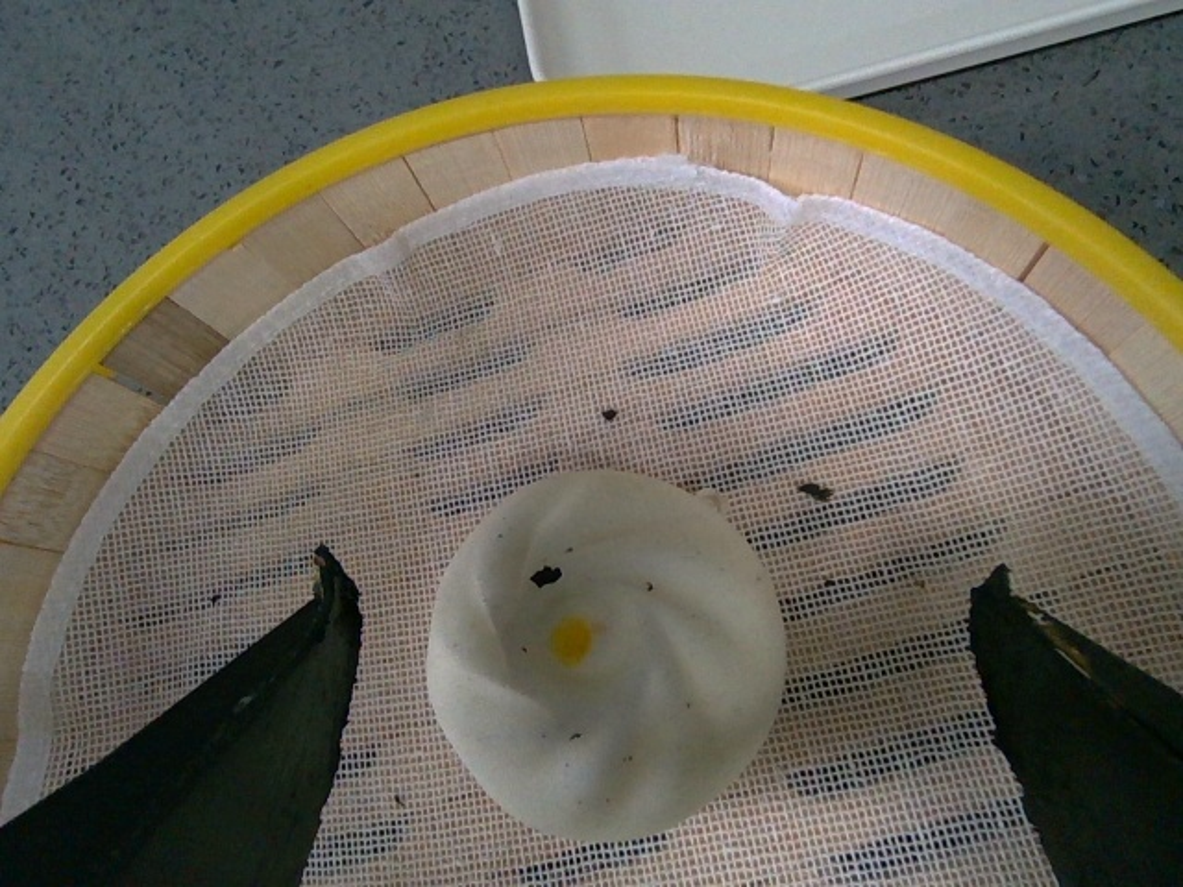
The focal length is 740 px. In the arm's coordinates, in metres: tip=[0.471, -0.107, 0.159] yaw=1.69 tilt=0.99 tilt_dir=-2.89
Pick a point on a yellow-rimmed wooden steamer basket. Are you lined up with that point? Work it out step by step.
Yellow-rimmed wooden steamer basket: pixel (342, 198)
Spot straight below the gripper: (656, 613)
Gap right in the image ≈ -0.057 m
Gap up in the image ≈ 0.080 m
Image right, in the arm's axes = (cos(yaw), sin(yaw)) = (cos(1.69), sin(1.69)) = (-0.119, 0.993)
Image up, in the arm's axes = (-sin(yaw), cos(yaw)) = (-0.993, -0.119)
Move = gap right * image right + gap up * image up = -0.057 * (-0.119, 0.993) + 0.080 * (-0.993, -0.119) = (-0.073, -0.066) m
Goal = tip + move = (0.471, -0.107) + (-0.073, -0.066) = (0.398, -0.173) m
Length of the move = sqrt((-0.073)^2 + (-0.066)^2) = 0.098 m
Lined up (within 0.02 m)? 0.098 >= 0.02, so no
